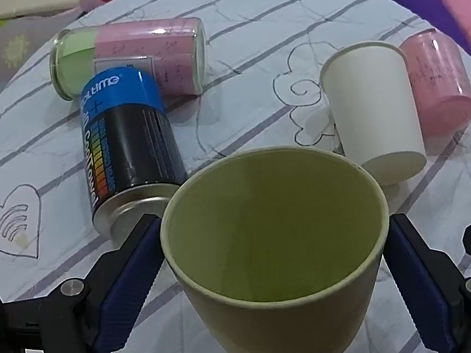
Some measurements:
Q: First claim: the green cup located at (x=271, y=238) is nearer the camera than the pink can located at (x=436, y=68). Second claim: the pink can located at (x=436, y=68) is nearer the camera than the green cup located at (x=271, y=238). Which is false, the second claim or the first claim?
[A] the second claim [B] the first claim
A: A
Q: If a robot misplaced the pink can located at (x=436, y=68) onto the blue-and-black can located at (x=135, y=169)'s location, which direction in the image fixes it, right or left?
[A] left [B] right
A: B
Q: After a quarter turn clockwise of the image, which of the pink can located at (x=436, y=68) or the green cup located at (x=271, y=238) lies closer to the right edge?
[A] the pink can [B] the green cup
A: A
Q: If the white paper cup located at (x=366, y=83) and the green cup located at (x=271, y=238) were towed in a line straight toward the camera, would the green cup located at (x=271, y=238) be in front?
[A] no [B] yes
A: B
Q: If the blue-and-black can located at (x=135, y=169) were slid straight toward the white paper cup located at (x=366, y=83), would it move left or right across the image?
[A] right [B] left
A: A
Q: Moving your eyes downward from the top of the picture, which do you hit first: the white paper cup located at (x=366, y=83) or the blue-and-black can located at (x=135, y=169)?
[A] the white paper cup [B] the blue-and-black can
A: A
